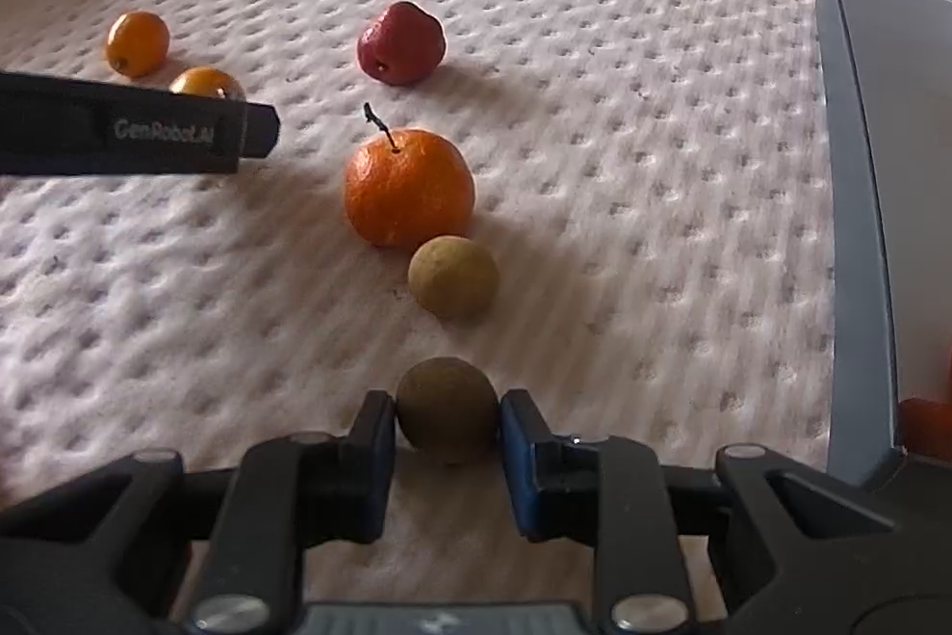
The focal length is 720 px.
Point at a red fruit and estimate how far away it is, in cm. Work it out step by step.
Pixel: (401, 47)
Endpoints: (372, 76), (432, 16)
Size in the image = sqrt((432 - 372)^2 + (76 - 16)^2) = 85 px
True size ≈ 3.4 cm
Depth = focal length * true size / size in the image = 720 * 3.4 / 85 = 28.8 cm
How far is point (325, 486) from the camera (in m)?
0.093
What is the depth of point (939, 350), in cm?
17.3
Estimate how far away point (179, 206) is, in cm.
24.6
